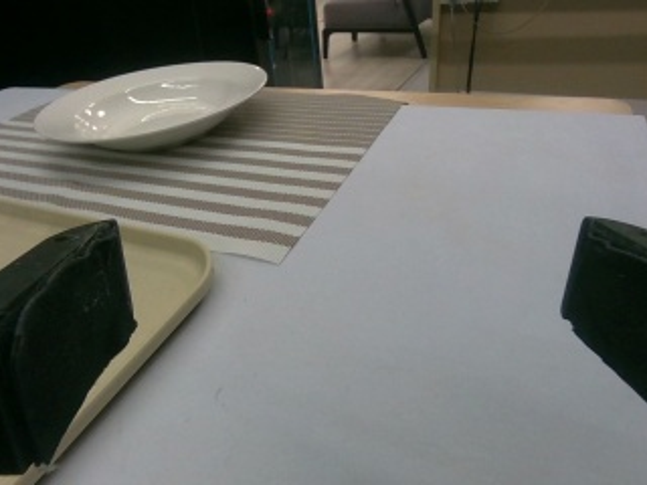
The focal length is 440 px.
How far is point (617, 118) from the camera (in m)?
0.35
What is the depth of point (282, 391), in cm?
17.5
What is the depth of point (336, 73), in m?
2.98
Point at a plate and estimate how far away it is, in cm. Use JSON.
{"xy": [140, 112], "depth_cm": 45.9}
